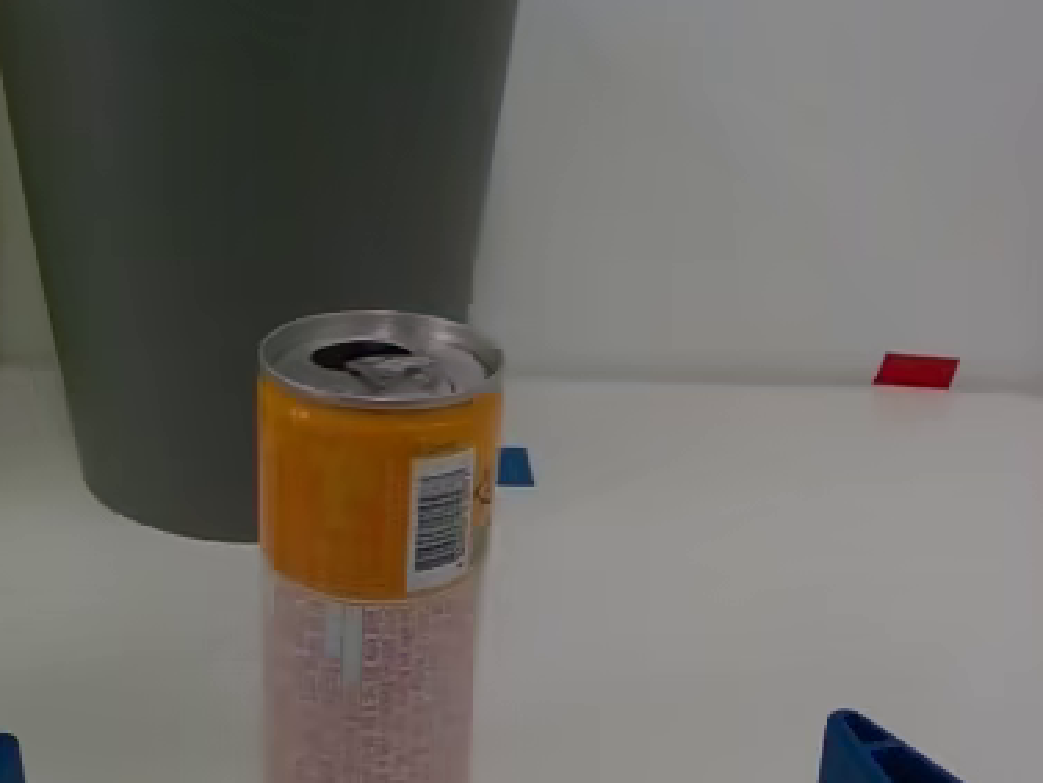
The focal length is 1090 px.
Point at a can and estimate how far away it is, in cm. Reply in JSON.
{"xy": [374, 466], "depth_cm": 21.1}
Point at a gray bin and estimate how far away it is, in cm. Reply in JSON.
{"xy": [200, 120], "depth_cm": 33.2}
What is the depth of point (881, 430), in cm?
53.8
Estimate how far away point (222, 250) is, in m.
0.354
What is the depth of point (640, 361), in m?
0.582
